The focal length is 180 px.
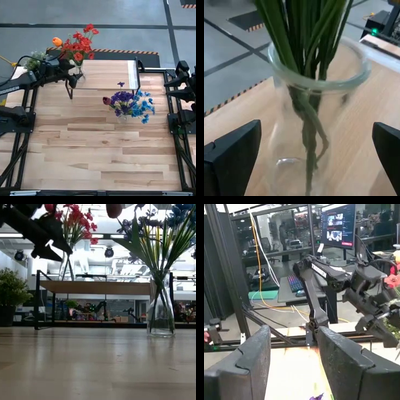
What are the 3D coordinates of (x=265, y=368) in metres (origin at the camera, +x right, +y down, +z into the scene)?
(-0.018, 0.032, 0.083)

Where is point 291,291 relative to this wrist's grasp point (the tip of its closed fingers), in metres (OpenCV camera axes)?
(-0.088, -0.105, 1.329)

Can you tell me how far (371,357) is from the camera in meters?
0.070

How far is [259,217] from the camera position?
346.8cm

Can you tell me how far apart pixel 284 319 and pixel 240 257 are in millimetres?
1578

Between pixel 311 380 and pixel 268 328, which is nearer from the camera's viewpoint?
pixel 268 328

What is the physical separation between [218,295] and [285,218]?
6.591 ft

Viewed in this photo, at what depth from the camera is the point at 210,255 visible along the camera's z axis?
264.6cm

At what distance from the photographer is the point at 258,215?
135.36 inches

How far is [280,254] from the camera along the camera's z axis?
3727 mm

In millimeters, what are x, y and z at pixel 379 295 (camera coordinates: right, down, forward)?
(214, -18, 522)

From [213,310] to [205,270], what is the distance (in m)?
0.666

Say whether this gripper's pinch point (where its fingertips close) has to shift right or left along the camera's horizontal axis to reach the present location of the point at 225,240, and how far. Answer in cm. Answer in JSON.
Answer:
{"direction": "left", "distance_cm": 32.6}

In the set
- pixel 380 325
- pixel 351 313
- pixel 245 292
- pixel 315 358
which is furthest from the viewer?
pixel 245 292

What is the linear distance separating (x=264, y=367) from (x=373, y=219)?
159.89 inches

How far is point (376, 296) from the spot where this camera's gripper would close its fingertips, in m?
0.471

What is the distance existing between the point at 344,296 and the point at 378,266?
2.415m

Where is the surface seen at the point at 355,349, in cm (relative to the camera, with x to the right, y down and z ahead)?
(2.2, 2.0, 7.7)

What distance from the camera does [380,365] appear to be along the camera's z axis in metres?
0.064

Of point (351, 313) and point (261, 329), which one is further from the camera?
point (351, 313)

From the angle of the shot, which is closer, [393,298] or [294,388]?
[393,298]

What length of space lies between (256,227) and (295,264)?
3135mm

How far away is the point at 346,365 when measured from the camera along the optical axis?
7.2 centimetres

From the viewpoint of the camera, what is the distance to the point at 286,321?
280.2 centimetres

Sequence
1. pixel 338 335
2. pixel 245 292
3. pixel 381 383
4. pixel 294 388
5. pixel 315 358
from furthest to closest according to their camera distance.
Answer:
pixel 245 292
pixel 315 358
pixel 294 388
pixel 338 335
pixel 381 383

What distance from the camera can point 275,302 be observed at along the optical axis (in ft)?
11.573

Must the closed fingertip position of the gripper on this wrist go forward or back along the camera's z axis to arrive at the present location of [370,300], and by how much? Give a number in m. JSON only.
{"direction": "forward", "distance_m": 0.438}
